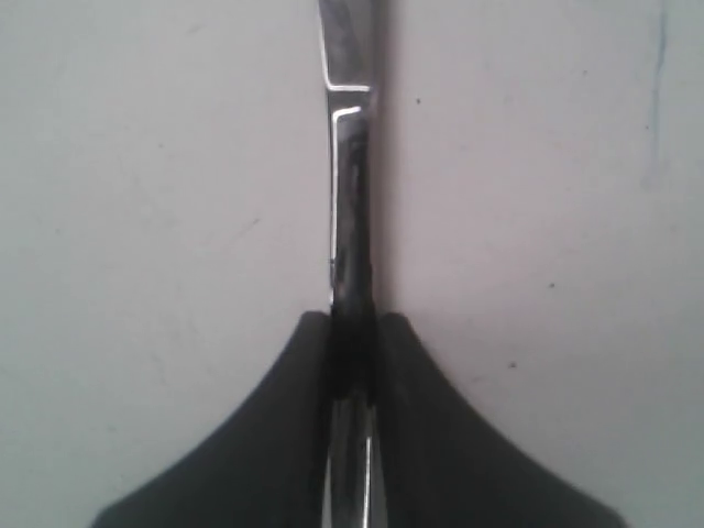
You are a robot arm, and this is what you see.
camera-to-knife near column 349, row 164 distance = 4.7 inches.
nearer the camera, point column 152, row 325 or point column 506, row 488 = Point column 506, row 488.
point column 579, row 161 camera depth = 4.8 inches.
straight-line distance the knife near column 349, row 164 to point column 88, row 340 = 3.1 inches.
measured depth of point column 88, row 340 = 5.3 inches.
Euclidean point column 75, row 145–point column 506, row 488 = 4.7 inches.
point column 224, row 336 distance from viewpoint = 5.2 inches.
